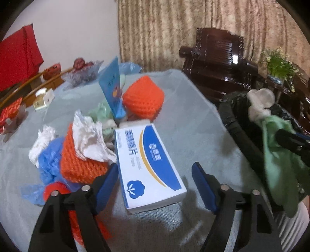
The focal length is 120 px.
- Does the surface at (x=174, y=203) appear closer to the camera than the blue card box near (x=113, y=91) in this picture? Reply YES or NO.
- YES.
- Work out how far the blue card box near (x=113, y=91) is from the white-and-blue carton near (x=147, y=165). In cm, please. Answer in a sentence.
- Between the blue card box near (x=113, y=91) and the white-and-blue carton near (x=147, y=165), the distance is 10.8 centimeters.
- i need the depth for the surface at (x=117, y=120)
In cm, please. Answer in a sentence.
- In this image, the depth of the surface at (x=117, y=120) is roughly 19.5 centimeters.
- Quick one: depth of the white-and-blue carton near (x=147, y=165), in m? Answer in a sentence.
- In this image, the depth of the white-and-blue carton near (x=147, y=165) is roughly 0.115 meters.
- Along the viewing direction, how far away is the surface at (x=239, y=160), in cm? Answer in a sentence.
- The surface at (x=239, y=160) appears at a camera distance of 13.1 centimeters.
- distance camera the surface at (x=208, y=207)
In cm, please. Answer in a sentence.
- Along the camera's viewing axis, the surface at (x=208, y=207) is 6.2 centimeters out.
